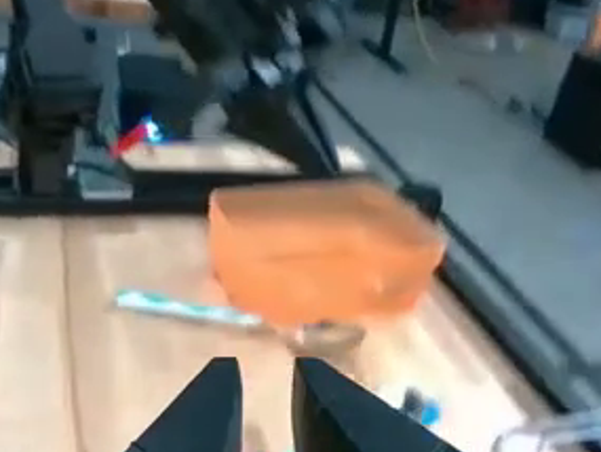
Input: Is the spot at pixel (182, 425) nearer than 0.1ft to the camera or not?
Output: No.
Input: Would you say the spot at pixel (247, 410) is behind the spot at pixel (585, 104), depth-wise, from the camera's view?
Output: No.
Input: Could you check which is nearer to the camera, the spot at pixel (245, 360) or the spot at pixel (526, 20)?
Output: spot at pixel (245, 360)
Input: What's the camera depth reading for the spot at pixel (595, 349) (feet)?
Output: 7.2
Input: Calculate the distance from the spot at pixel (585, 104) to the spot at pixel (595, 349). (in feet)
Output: 5.7
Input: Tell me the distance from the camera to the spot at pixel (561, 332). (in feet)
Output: 7.4
